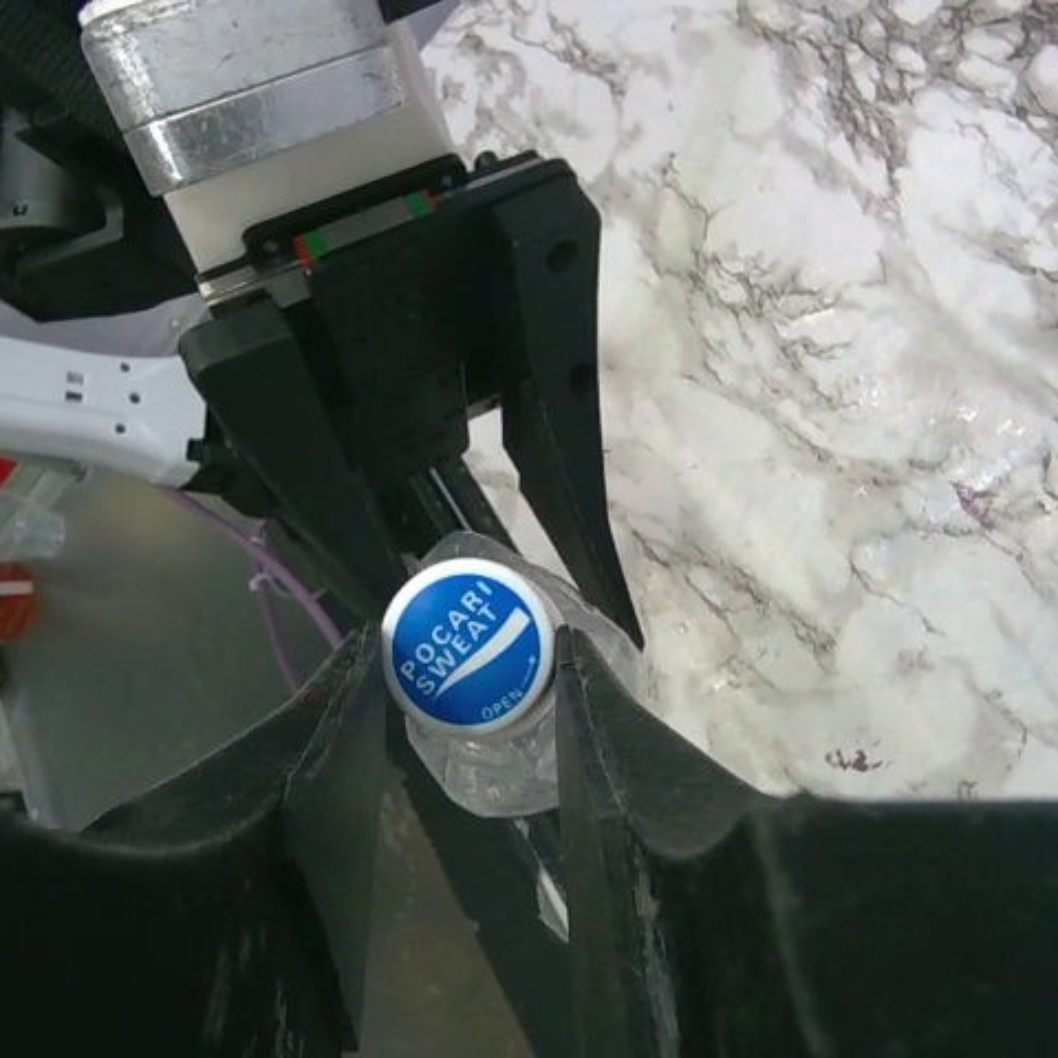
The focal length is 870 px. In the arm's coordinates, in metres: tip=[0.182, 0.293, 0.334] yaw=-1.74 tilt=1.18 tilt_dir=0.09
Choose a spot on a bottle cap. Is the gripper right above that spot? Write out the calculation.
Bottle cap: pixel (470, 629)
Where the gripper would land: (862, 706)
Offset right in the picture ≈ 0.008 m (measured in the arm's xy plane; from this camera angle, the point appears left of the landing spot)
Offset up in the picture ≈ 0.001 m
Picture right, in the arm's axes = (cos(yaw), sin(yaw)) = (cos(-1.74), sin(-1.74)) = (-0.168, -0.986)
Picture up, in the arm's axes = (-sin(yaw), cos(yaw)) = (0.986, -0.168)
Move = offset right × picture right + offset up × picture up = 0.008 × (-0.168, -0.986) + 0.001 × (0.986, -0.168) = (0.000, -0.008) m
Goal = tip + move = (0.182, 0.293) + (0.000, -0.008) = (0.182, 0.285) m
Distance to move = √(0.000² + (-0.008)²) = 0.008 m
Lined up (within 0.02 m)? 0.008 < 0.02, so yes
